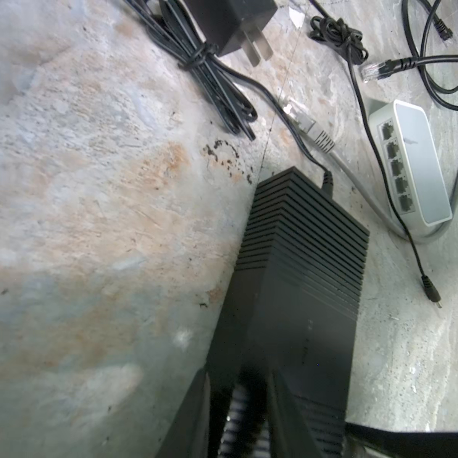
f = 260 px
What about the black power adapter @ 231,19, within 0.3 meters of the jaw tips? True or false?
True
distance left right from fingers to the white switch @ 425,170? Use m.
0.169 meters right or so.
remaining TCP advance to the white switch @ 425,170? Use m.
0.161 meters or so.
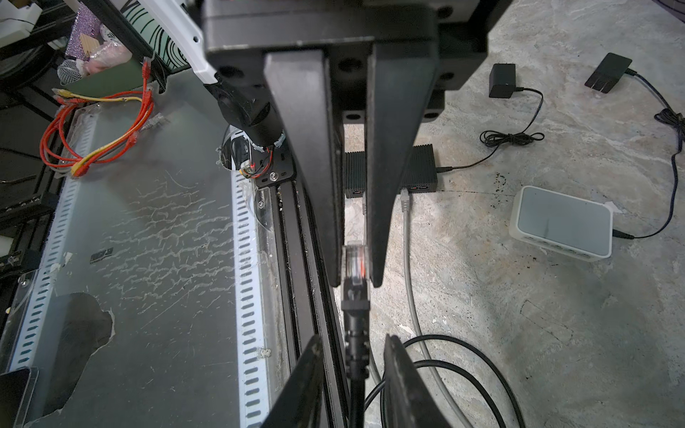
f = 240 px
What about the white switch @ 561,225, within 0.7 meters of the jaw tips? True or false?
True
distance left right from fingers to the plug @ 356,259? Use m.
0.003 meters right or so.
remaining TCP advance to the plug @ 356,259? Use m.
0.017 meters or so.
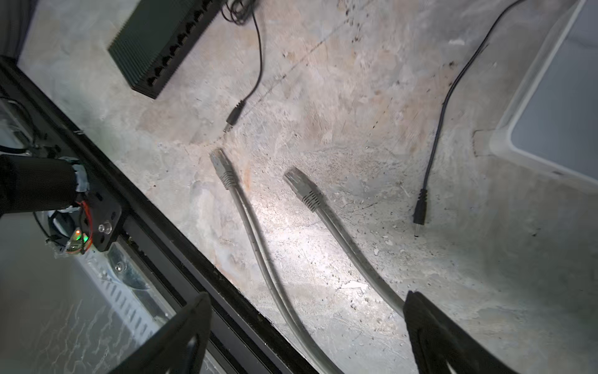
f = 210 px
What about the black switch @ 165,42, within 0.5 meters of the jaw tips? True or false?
True
